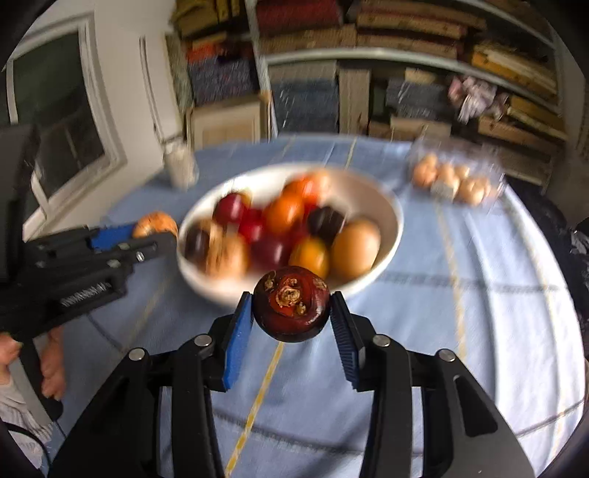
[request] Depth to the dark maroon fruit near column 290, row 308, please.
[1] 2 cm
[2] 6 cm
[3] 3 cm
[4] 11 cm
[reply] 4
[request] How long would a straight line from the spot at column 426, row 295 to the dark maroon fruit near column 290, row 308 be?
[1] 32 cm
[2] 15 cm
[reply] 2
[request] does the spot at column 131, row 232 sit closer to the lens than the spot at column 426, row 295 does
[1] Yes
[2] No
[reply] 1
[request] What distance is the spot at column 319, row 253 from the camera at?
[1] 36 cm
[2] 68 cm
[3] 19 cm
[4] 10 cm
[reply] 3
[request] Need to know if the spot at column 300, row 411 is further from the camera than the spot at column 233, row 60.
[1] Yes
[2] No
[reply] 2
